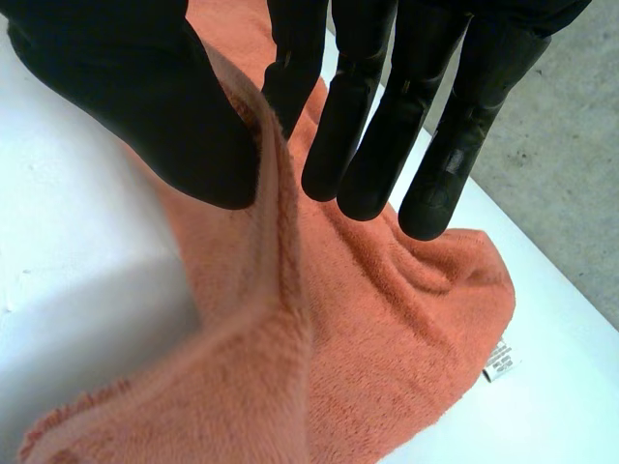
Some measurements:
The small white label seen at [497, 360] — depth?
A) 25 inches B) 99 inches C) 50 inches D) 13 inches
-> D) 13 inches
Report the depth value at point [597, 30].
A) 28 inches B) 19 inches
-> B) 19 inches
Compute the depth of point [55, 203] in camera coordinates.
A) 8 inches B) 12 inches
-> A) 8 inches
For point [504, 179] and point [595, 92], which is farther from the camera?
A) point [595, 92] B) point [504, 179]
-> B) point [504, 179]
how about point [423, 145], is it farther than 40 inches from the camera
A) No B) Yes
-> A) No
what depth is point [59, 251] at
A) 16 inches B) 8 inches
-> B) 8 inches
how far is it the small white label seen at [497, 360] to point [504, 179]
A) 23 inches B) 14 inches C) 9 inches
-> B) 14 inches
